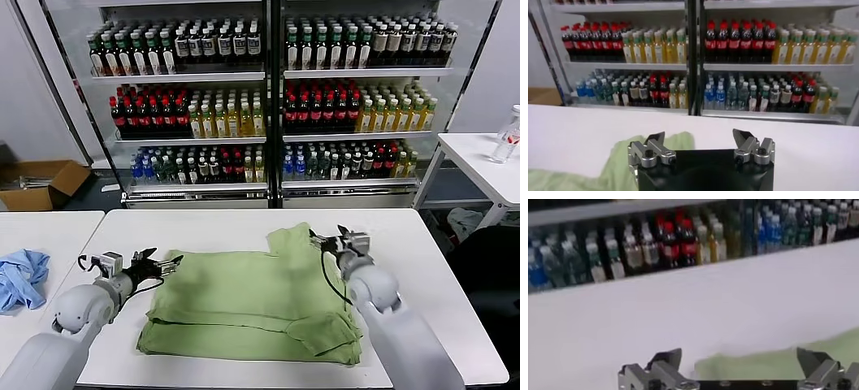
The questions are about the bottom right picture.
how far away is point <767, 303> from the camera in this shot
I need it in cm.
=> 37.6 centimeters
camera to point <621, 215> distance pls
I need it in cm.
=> 130.9 centimeters
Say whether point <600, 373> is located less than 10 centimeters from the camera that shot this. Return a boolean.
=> false
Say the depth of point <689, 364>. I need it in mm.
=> 302 millimeters
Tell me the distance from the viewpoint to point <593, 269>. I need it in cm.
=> 116.9 centimeters
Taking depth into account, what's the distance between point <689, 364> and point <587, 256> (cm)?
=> 99.9 centimeters
